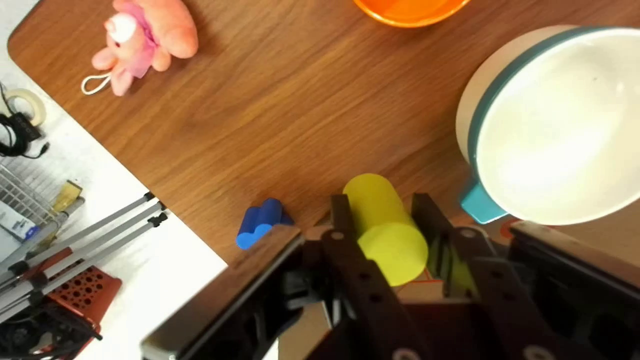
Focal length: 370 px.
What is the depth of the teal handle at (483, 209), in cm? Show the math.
Real span ≈ 2.8 cm
Endpoints: (466, 191), (494, 220)
Apparent span = √((494 − 466)² + (220 − 191)²) = 40 px
Depth = focal length × real span / apparent span = 370 × 2.8 / 40 = 25.9 cm
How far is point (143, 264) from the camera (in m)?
1.354
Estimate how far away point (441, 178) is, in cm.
30.9
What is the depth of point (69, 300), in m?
1.189
